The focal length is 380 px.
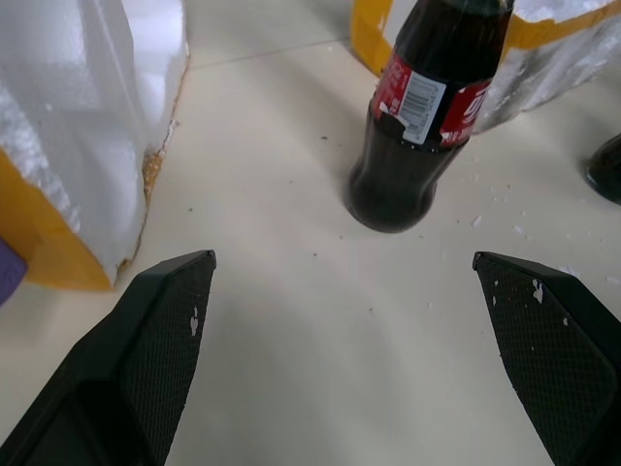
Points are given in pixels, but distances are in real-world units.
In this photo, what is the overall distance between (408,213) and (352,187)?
40mm

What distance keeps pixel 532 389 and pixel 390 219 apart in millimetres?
167

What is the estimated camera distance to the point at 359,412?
0.19 metres

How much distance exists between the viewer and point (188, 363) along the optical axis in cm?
8.3

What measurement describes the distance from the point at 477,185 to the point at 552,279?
22.9 cm

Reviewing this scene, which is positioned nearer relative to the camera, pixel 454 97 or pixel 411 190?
pixel 454 97

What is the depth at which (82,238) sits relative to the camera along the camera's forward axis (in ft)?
0.54

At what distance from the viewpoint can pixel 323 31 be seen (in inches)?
15.28

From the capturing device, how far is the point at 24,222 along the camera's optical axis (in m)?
0.15

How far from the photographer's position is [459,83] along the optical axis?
163 millimetres

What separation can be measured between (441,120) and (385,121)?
0.03 meters

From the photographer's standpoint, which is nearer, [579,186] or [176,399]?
[176,399]

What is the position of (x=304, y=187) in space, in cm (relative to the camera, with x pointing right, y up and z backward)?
(-0.4, 3.2, -26.7)

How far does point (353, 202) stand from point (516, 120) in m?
0.20

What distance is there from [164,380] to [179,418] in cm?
1.2

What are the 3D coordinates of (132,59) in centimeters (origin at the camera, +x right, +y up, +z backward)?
(-10.2, 10.0, -21.7)

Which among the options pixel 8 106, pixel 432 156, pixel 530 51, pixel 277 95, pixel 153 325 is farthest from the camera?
pixel 277 95

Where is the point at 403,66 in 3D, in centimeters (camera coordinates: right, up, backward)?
(4.1, 7.4, -16.9)

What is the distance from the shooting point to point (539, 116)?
0.34 metres

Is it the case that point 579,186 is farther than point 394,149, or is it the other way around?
point 579,186

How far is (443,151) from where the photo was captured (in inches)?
7.42

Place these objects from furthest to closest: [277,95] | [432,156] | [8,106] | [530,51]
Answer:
[277,95] > [530,51] > [432,156] > [8,106]

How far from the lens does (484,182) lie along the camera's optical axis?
0.29m
